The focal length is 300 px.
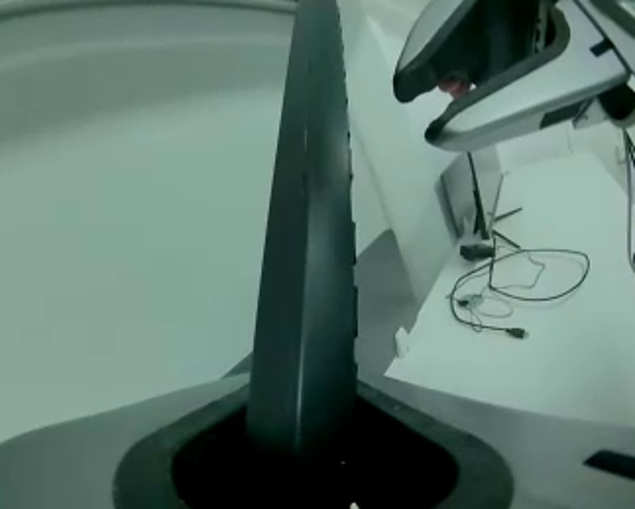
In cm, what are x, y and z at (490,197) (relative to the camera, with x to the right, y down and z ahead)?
(64.1, -20.2, 100.3)

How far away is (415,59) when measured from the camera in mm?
133

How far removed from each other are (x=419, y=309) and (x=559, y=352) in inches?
13.26

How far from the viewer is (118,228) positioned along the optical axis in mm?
473

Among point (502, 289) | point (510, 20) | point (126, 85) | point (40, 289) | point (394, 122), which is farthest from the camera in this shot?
point (394, 122)

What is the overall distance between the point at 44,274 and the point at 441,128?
0.575 meters

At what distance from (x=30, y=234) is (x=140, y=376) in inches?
12.22

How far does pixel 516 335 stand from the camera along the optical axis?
0.528 metres

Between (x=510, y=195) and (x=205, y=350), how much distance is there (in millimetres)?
1182

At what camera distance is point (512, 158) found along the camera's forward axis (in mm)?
1273

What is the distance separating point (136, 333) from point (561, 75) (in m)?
0.613

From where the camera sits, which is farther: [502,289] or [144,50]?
[502,289]

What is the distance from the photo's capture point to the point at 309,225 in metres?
0.084

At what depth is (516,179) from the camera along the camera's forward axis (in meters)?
1.146

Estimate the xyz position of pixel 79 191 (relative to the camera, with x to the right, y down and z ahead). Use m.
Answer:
(-0.423, -0.106, 0.430)

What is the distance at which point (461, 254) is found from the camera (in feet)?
2.766

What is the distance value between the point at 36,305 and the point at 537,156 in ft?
6.000

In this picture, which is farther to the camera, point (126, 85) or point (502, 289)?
point (502, 289)

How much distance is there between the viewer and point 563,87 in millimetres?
99

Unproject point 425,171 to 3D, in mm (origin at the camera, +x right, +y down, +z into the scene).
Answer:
(365, -273, 942)

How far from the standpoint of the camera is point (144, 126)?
20.11 inches

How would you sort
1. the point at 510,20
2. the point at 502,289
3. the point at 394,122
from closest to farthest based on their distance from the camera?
the point at 510,20 < the point at 502,289 < the point at 394,122

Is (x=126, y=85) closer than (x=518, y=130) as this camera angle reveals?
No
